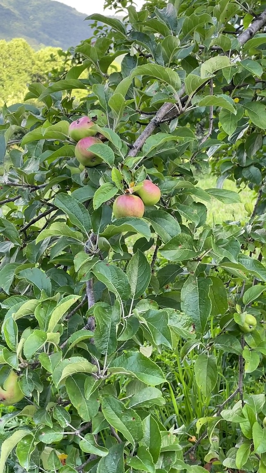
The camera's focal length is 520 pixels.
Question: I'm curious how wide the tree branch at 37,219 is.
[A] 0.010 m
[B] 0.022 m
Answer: [A]

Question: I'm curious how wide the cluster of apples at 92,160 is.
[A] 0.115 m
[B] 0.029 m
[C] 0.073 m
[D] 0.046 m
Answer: [A]

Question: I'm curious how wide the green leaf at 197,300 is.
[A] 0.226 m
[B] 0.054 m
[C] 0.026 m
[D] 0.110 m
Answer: [B]

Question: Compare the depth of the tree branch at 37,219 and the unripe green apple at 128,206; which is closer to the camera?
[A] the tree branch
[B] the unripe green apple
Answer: [B]

